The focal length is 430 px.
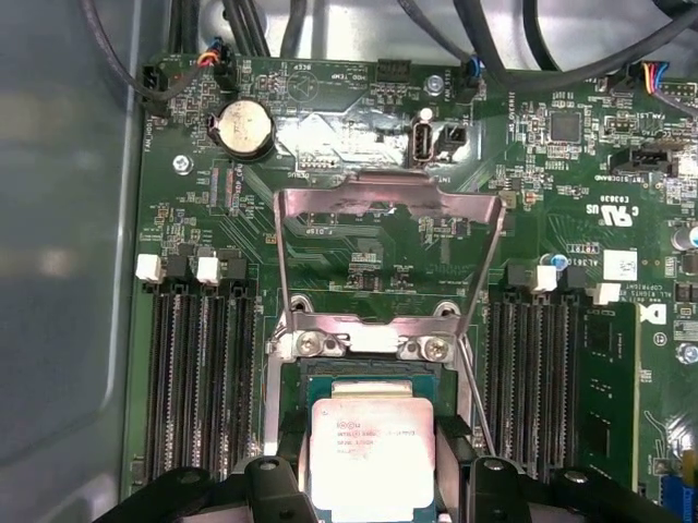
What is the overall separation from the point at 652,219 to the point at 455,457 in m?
0.12

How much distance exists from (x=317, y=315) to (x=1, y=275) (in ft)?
0.31

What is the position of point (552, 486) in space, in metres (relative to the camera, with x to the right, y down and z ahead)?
(0.048, 0.052, 0.101)

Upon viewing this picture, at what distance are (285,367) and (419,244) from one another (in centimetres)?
6.9

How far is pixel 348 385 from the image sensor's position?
151 millimetres

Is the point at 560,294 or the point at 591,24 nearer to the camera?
the point at 560,294

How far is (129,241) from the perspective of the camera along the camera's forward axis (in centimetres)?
16.1

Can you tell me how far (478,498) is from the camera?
0.09 m

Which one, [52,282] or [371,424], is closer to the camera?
[52,282]

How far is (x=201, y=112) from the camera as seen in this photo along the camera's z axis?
0.546 ft

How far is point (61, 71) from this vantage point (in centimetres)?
12.2

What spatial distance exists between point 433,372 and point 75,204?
0.13m

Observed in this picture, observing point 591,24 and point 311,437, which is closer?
point 311,437

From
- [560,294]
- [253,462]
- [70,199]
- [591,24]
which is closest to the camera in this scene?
[253,462]

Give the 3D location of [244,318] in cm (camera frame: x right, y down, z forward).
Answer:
(-3.9, 1.9, 16.1)

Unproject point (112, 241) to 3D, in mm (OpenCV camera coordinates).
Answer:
(-85, -9, 154)

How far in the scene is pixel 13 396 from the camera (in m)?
0.11

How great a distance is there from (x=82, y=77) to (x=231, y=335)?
97mm

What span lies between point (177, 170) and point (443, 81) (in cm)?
10.9

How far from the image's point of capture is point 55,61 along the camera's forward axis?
119 mm

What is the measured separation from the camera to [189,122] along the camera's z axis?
0.545 feet

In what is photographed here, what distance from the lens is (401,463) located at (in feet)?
0.48

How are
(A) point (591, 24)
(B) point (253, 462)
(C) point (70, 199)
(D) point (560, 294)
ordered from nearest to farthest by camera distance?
(B) point (253, 462)
(C) point (70, 199)
(D) point (560, 294)
(A) point (591, 24)
